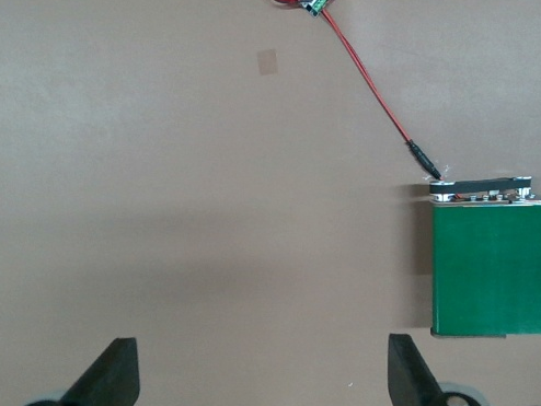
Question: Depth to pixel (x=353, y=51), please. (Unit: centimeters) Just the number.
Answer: 50.7

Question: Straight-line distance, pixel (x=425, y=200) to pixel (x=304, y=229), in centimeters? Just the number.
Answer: 15.7

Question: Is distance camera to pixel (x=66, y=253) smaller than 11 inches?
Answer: no

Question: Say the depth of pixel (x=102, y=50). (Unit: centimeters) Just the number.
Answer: 54.4

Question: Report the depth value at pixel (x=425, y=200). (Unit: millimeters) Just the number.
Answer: 527

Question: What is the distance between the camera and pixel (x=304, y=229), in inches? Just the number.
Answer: 21.7

